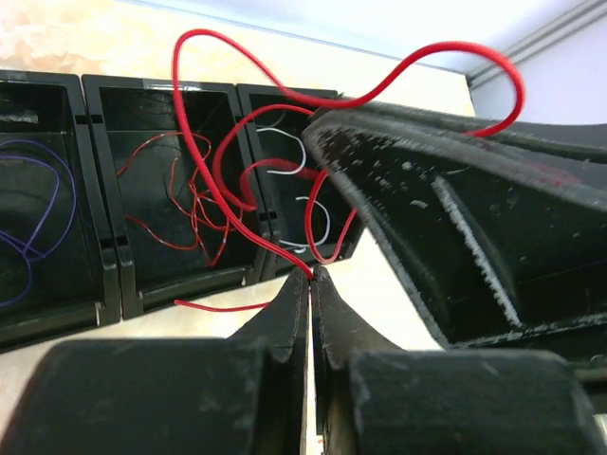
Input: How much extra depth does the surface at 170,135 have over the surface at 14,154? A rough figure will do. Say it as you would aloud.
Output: Seven centimetres
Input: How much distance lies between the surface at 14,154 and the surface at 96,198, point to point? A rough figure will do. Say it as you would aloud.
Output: Eleven centimetres
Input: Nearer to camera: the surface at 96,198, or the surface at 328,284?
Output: The surface at 328,284
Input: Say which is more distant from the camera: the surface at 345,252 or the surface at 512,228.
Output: The surface at 345,252
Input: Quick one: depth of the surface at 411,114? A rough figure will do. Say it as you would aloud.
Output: Ten centimetres
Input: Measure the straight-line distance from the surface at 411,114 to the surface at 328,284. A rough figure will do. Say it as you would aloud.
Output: Six centimetres
